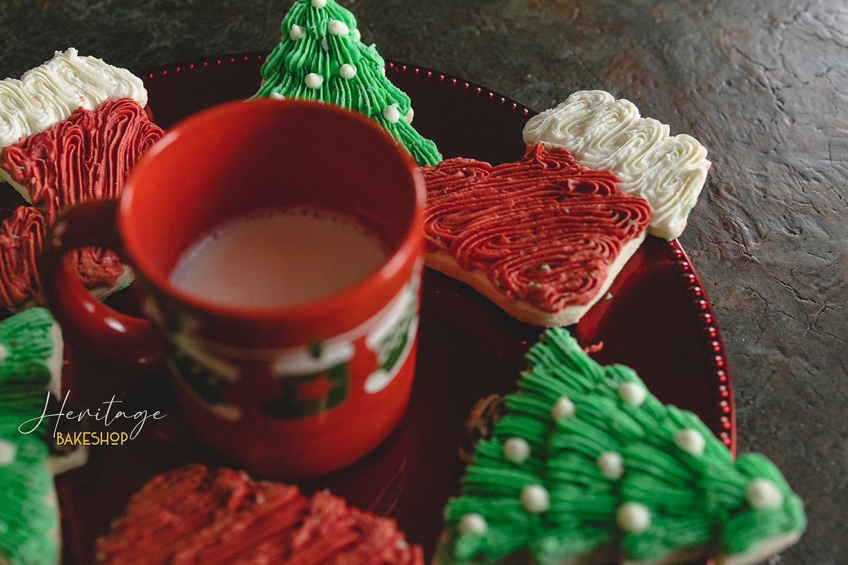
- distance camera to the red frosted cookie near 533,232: 372 mm
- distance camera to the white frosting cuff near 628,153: 395 mm
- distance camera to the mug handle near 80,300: 315 mm
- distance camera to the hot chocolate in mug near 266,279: 322 mm
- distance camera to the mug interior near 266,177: 328 mm
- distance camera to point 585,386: 329 mm
